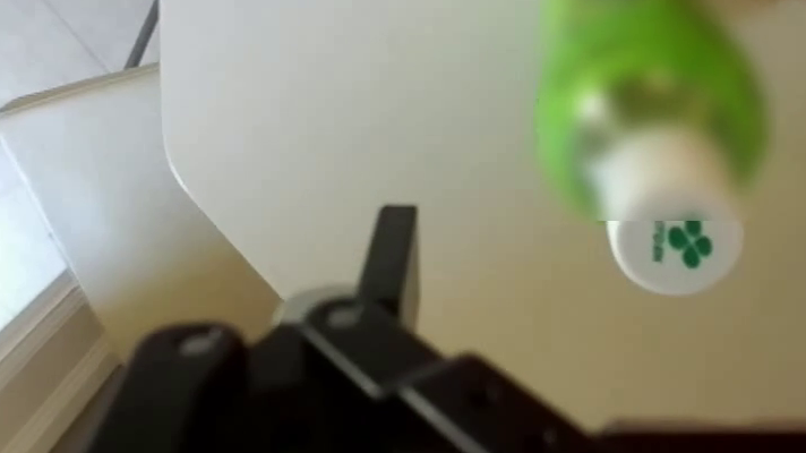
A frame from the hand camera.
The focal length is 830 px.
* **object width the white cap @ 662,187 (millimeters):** 27
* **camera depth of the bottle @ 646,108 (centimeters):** 19.3
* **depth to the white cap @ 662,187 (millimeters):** 177
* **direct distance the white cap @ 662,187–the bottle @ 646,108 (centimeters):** 2.4
